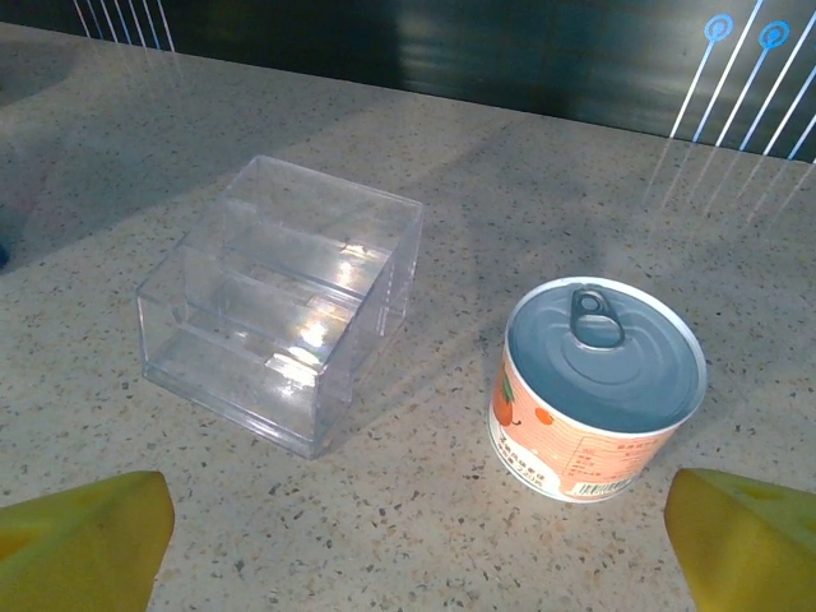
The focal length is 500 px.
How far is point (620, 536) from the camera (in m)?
0.204
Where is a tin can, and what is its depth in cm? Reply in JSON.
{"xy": [602, 370], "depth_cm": 18.5}
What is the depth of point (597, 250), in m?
0.324
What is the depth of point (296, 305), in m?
0.284
